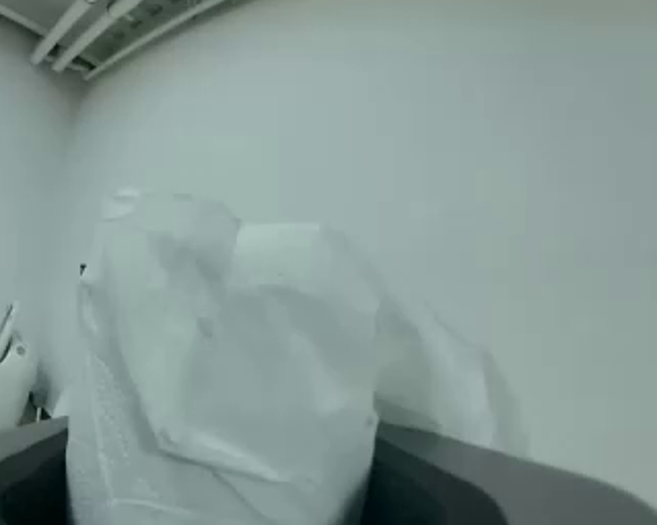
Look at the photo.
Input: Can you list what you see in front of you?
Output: I see a crumpled white plastic-like bag or sheet, dark gripper parts along the bottom, a plain pale wall, pipe-like bars at the top left, and part of a white object at the left edge.
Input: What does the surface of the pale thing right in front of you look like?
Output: It is wrinkled and creased, with soft folds and some shiny patches.
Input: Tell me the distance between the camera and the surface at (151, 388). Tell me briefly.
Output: Close to 6.0 centimetres.
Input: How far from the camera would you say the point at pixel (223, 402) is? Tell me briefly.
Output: Estimated at 6.7 centimetres.
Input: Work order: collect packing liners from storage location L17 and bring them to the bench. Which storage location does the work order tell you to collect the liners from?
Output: Location L17
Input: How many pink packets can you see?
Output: None
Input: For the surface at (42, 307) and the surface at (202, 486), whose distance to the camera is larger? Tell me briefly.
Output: I'd go with the surface at (42, 307).
